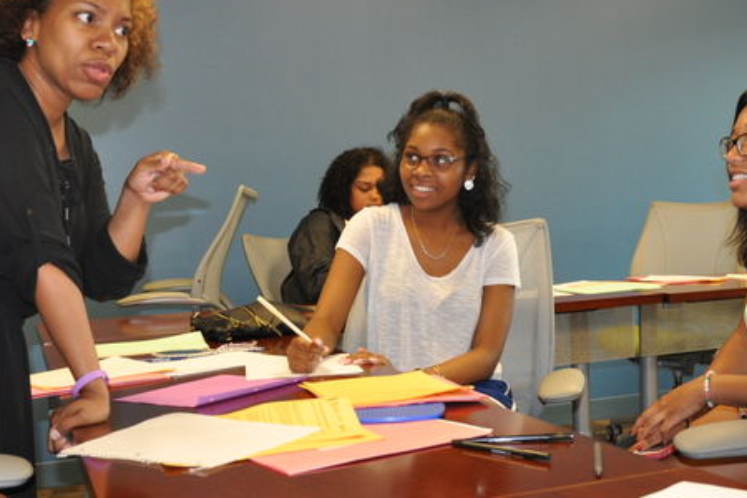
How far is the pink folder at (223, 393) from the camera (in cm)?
187.3
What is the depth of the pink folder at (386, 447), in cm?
141.9
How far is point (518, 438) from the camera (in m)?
1.44
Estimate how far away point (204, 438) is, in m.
1.48
